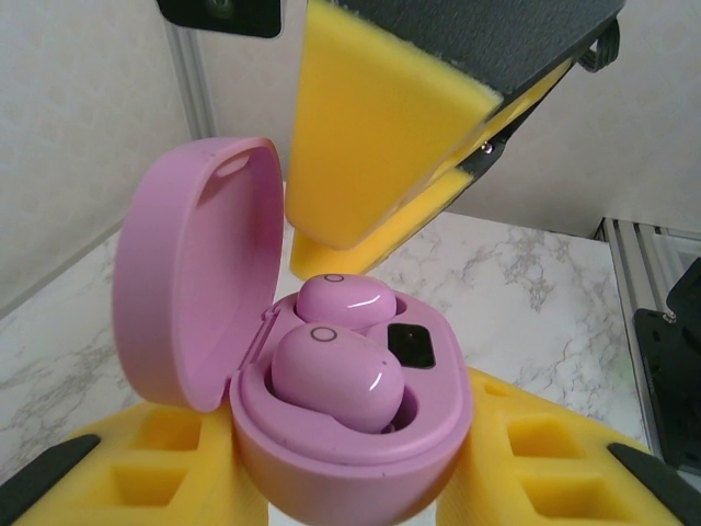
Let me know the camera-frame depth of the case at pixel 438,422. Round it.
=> ~0.06 m.
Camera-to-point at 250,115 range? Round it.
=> ~0.78 m.
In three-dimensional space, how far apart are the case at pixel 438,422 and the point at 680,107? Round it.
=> ~0.69 m.
